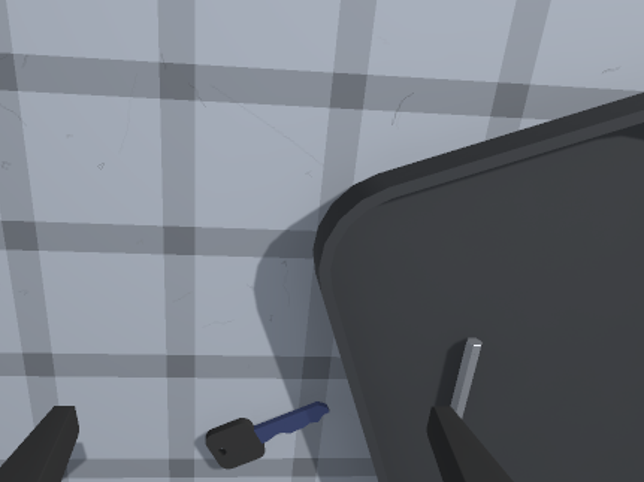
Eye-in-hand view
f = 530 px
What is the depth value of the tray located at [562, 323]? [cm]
About 22.2cm

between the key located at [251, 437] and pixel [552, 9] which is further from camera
The key located at [251, 437]

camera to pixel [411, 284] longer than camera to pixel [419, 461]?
No

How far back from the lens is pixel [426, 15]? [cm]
About 16.9cm

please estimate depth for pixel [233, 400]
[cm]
About 21.8cm

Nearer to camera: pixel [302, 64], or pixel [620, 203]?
Pixel [302, 64]

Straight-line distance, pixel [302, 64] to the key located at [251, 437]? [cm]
About 15.3cm

